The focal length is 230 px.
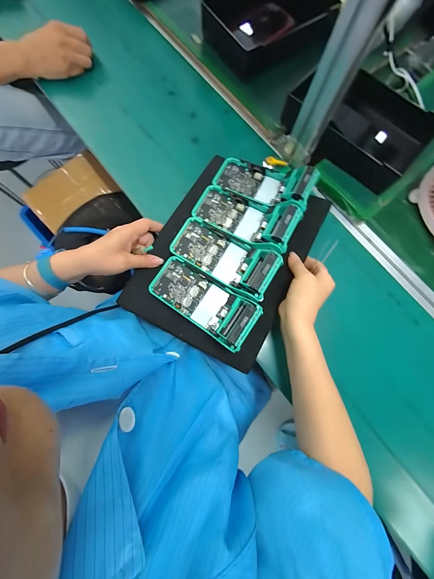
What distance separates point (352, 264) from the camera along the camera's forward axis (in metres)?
0.471

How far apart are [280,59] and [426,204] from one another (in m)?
0.447

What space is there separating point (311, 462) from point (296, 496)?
0.063 meters

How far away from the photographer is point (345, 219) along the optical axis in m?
0.462

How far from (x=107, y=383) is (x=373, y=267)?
49.6 centimetres

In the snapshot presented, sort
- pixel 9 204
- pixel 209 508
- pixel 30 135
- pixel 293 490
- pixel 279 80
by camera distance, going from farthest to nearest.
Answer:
1. pixel 9 204
2. pixel 30 135
3. pixel 279 80
4. pixel 293 490
5. pixel 209 508

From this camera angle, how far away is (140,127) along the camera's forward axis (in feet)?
1.573

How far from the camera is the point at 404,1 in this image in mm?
480

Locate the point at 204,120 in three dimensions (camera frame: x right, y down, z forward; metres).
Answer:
(-0.027, -0.361, 0.489)

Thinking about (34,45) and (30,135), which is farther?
(30,135)

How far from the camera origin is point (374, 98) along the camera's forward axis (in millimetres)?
460

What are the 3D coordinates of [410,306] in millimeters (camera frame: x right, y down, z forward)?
(358, 31, 424)

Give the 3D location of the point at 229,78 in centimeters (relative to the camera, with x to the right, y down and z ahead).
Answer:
(3.0, -49.9, 54.0)

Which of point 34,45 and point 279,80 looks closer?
point 34,45

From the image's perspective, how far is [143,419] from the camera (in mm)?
224

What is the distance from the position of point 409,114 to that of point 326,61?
265 mm

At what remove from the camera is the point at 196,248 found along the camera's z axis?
1.277 feet

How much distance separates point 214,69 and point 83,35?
0.277 m

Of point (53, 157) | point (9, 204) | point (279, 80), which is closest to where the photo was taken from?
point (279, 80)

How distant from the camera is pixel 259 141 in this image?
487mm

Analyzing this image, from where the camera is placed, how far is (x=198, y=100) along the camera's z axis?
49.6cm

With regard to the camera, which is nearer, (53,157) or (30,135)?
(30,135)

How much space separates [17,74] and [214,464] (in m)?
0.765
